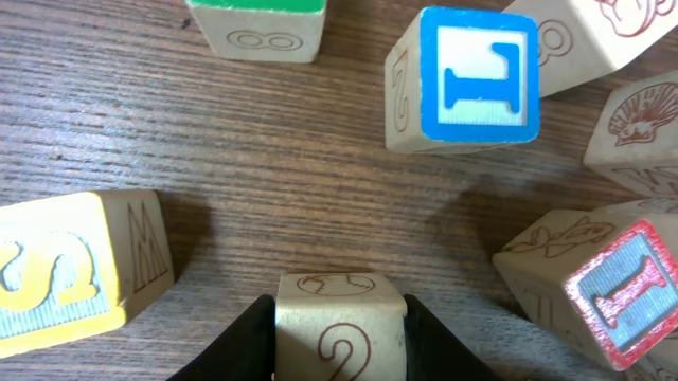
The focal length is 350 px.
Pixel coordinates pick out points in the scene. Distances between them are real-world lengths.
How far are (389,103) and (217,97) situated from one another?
0.167ft

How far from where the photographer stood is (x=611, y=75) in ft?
0.387

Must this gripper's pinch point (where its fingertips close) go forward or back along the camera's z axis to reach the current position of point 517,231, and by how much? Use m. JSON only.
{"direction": "forward", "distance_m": 0.019}

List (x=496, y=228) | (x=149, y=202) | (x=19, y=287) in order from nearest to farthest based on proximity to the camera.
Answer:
(x=19, y=287)
(x=149, y=202)
(x=496, y=228)

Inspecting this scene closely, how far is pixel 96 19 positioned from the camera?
0.319ft

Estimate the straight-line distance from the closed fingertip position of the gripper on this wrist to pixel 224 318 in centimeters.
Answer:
3.5

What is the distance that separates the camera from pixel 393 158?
4.29 inches

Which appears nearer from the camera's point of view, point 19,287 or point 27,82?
point 19,287

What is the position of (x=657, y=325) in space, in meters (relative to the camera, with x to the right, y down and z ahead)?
(0.081, 0.034, 0.087)

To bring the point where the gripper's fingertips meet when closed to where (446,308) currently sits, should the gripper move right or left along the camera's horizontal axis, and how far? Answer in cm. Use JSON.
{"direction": "right", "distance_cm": 3.6}

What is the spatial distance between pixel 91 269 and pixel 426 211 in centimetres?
8.9

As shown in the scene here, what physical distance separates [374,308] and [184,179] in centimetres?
6.5

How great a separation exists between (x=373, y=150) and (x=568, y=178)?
0.226 feet

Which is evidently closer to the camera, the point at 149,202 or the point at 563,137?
the point at 149,202

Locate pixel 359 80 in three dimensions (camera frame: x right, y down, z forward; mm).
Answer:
(6, -34, 107)

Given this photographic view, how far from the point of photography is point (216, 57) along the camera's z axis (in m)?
0.102

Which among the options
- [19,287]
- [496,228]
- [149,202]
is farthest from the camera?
[496,228]

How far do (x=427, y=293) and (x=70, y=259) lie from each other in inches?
3.74

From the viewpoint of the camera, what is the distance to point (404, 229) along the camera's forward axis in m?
0.110

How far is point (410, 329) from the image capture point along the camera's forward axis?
0.078 m

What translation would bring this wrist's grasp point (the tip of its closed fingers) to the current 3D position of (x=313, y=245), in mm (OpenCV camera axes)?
(-7, -17, 11)

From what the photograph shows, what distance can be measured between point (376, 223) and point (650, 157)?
0.079m

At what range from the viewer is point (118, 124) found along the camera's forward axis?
0.098 m

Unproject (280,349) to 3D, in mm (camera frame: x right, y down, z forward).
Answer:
(-13, 36, 78)

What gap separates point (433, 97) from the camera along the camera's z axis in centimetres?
7.8

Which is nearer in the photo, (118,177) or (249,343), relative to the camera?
(249,343)

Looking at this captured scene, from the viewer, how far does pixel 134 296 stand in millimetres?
75
